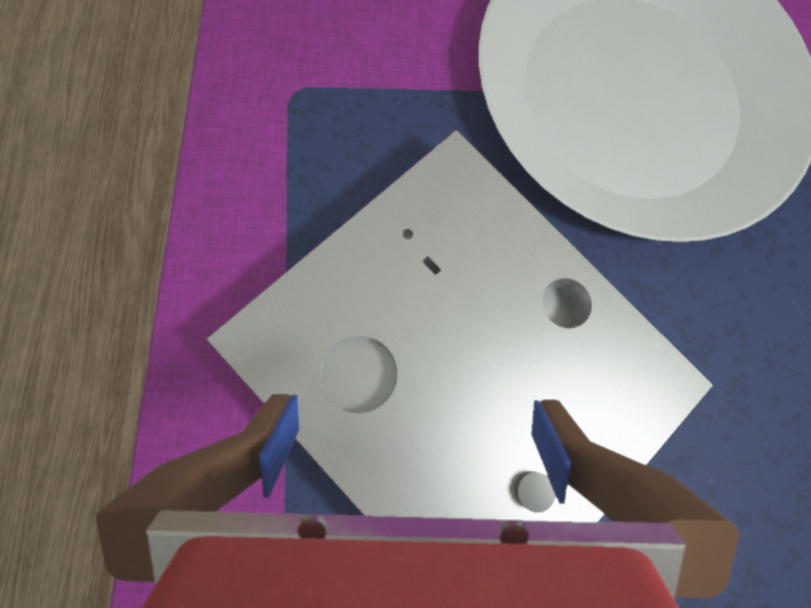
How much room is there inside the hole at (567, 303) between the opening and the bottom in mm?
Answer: approx. 23 mm
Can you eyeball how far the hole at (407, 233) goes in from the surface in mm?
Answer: approx. 8 mm
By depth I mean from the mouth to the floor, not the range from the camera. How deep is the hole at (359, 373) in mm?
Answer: approx. 12 mm
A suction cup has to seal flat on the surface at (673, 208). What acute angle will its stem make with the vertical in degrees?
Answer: approx. 32 degrees
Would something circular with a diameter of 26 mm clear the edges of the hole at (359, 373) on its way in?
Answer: yes
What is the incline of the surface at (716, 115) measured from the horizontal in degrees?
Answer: approx. 0 degrees
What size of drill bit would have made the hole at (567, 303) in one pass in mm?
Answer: approx. 28 mm
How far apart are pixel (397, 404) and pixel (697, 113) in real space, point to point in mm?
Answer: approx. 294 mm
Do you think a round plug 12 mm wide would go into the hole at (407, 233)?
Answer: no
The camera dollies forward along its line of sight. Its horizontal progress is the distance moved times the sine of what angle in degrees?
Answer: approx. 13 degrees
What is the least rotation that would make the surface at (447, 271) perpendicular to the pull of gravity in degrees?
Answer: approx. 1 degree
